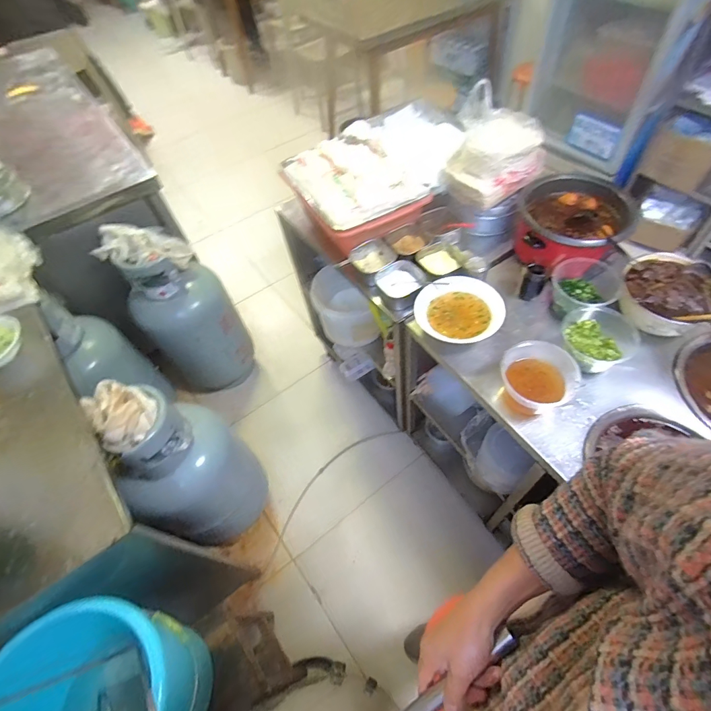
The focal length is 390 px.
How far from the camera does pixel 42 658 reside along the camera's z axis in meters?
0.738

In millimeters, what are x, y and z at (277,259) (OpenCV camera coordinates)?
(-382, -474, 1996)

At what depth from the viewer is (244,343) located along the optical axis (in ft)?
5.529

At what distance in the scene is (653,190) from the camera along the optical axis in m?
1.856

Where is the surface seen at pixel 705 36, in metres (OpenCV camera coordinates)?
(1.390, -1.259, 1.496)

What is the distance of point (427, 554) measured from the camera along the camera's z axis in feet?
4.202

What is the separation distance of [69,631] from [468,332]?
100.8 centimetres

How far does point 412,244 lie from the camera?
3.406ft

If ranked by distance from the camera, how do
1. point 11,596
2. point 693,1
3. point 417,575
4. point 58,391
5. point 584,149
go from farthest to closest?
1. point 584,149
2. point 693,1
3. point 417,575
4. point 58,391
5. point 11,596

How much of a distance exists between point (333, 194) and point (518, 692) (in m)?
0.995

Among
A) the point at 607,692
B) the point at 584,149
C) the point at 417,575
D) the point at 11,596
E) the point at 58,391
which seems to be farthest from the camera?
the point at 584,149

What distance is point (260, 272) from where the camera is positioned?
2031mm

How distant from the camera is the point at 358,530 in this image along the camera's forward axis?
1313mm

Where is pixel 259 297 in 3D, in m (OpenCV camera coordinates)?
(-0.490, -0.295, 2.080)

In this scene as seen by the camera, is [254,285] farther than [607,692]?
Yes

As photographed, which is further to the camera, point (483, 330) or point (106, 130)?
point (106, 130)

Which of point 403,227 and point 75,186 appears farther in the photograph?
point 75,186

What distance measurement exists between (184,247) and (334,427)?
34.15 inches

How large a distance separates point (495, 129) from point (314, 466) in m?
1.256

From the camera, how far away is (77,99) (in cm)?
166.9

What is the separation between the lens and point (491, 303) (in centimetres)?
84.6

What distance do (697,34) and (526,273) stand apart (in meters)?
1.544

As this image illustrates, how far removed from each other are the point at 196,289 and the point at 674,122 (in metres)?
2.089
